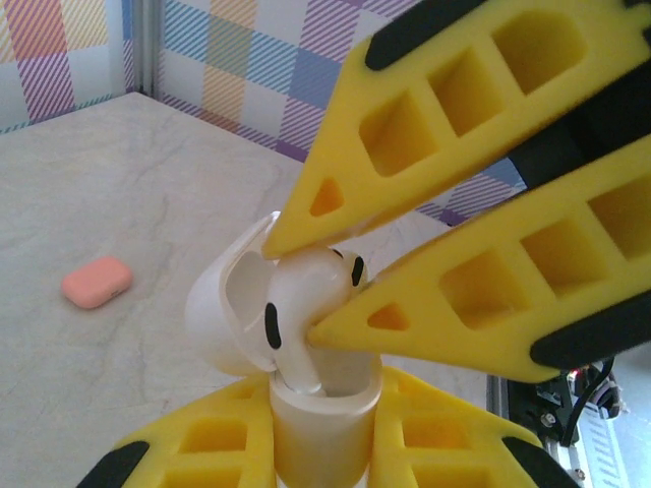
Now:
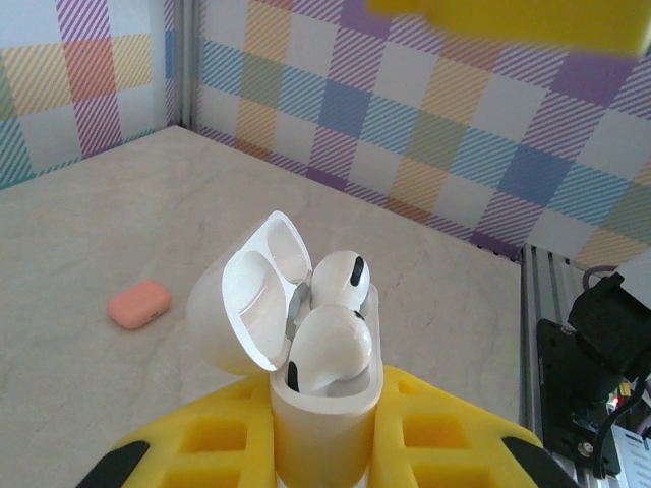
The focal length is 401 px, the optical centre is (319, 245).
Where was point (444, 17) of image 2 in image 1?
moved
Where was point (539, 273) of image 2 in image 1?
hidden
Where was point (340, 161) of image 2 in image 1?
[311, 135]
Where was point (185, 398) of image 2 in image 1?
[149, 380]
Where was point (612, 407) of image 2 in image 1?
[572, 379]
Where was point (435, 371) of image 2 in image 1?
hidden
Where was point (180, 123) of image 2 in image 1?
[140, 90]
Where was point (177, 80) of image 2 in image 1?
[136, 43]
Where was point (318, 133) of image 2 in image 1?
[289, 105]
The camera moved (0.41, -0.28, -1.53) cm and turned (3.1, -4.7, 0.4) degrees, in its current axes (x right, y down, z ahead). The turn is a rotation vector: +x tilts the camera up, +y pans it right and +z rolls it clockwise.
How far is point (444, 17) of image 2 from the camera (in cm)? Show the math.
In image 1: it moved, so can't triangulate
Depth ≈ 6.3 cm
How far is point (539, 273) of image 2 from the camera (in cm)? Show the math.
In image 1: hidden, so can't triangulate
Depth ≈ 65.0 cm
